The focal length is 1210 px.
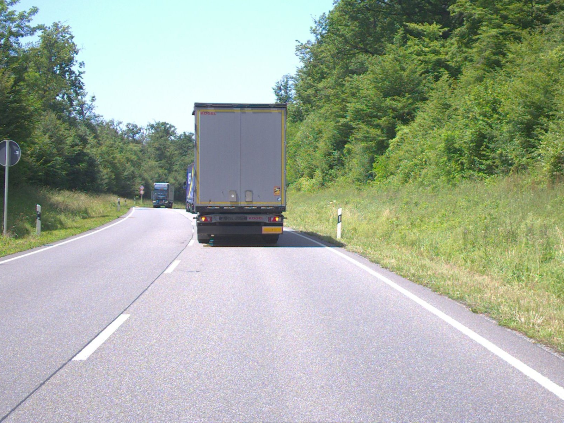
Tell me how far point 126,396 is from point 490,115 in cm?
4049

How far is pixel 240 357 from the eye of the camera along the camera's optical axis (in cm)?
1101

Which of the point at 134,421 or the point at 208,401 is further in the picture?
the point at 208,401

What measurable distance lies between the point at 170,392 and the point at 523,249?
1510cm

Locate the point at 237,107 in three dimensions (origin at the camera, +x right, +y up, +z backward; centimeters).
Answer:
(-119, 278, -3261)

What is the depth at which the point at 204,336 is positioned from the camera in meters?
12.7

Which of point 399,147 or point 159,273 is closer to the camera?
point 159,273

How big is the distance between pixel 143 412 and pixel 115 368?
2.16 meters

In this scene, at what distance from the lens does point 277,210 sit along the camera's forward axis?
32743mm

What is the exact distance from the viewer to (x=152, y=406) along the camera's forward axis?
8453 millimetres

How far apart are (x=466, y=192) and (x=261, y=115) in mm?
18651

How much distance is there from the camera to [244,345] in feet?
38.8

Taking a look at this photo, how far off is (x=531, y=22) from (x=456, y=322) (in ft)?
149

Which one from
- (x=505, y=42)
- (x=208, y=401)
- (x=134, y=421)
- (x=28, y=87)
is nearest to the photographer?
(x=134, y=421)

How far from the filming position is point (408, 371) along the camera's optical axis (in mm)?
10287

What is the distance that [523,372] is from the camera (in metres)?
10.3

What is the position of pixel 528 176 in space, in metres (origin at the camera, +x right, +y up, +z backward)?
(8.28, 1.16, -40.42)

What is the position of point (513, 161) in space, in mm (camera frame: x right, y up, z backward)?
(8467, 1826, -44134)

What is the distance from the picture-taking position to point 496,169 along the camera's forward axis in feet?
162

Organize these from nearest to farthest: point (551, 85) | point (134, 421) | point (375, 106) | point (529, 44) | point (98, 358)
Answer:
1. point (134, 421)
2. point (98, 358)
3. point (551, 85)
4. point (529, 44)
5. point (375, 106)

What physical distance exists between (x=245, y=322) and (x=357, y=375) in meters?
4.23

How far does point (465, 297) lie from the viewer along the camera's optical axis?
17.3 meters

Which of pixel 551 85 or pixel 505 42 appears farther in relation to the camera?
pixel 505 42
